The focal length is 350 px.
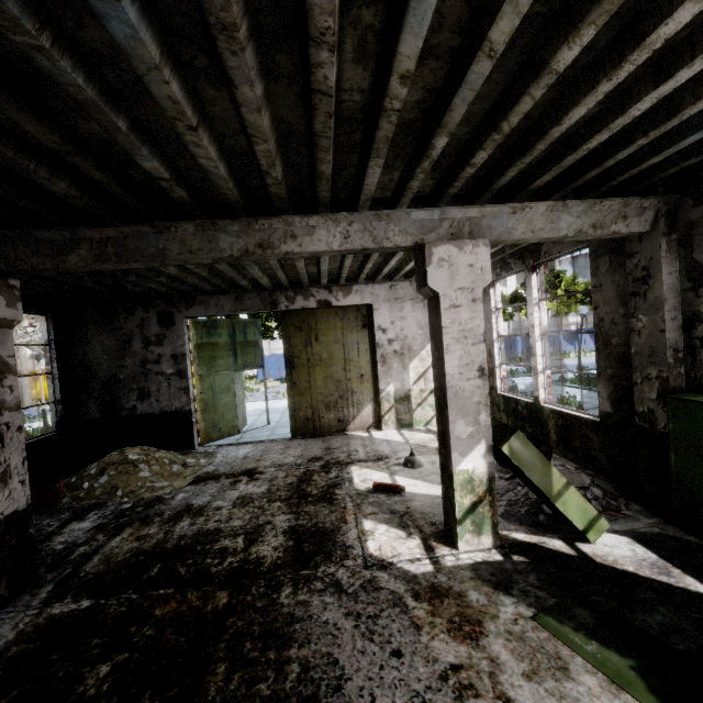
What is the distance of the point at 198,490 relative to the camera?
7207mm

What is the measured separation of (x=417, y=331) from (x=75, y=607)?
920 cm

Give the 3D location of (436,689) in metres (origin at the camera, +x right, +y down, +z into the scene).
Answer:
(0.67, 2.66, 2.77)

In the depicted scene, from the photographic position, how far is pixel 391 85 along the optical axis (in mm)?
2406

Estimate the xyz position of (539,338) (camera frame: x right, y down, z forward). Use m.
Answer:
(4.27, -0.29, 7.96)

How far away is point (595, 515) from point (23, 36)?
6.57 m

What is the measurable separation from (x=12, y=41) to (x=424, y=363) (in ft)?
32.8

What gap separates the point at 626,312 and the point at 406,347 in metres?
5.84

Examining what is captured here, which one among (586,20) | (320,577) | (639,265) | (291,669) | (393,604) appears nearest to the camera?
(586,20)

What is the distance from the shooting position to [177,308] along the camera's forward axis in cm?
1017

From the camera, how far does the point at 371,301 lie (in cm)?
1060

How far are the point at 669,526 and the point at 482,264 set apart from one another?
4.27 m

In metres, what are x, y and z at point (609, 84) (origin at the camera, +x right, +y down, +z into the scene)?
(1.89, -1.96, 2.57)

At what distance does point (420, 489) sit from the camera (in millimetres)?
6406

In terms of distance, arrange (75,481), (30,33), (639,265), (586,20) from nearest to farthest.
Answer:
(30,33)
(586,20)
(639,265)
(75,481)

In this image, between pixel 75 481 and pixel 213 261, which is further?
pixel 75 481

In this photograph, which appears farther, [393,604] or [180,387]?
[180,387]

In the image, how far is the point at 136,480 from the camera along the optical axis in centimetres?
754

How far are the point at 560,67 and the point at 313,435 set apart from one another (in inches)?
389

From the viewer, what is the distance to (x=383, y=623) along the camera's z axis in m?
3.45

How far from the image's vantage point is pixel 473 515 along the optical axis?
449cm

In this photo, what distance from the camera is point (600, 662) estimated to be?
286cm
